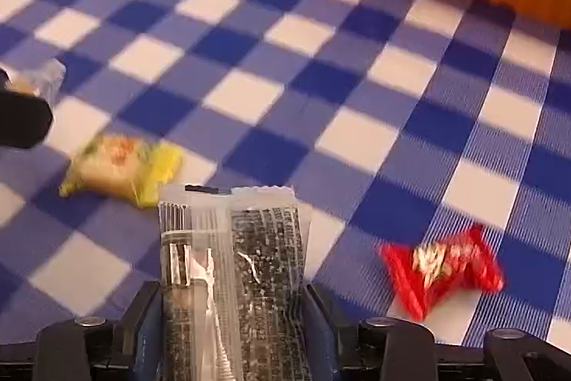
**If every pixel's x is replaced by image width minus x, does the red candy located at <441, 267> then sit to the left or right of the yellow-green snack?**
left

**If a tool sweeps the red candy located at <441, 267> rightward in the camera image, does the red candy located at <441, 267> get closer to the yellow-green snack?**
no

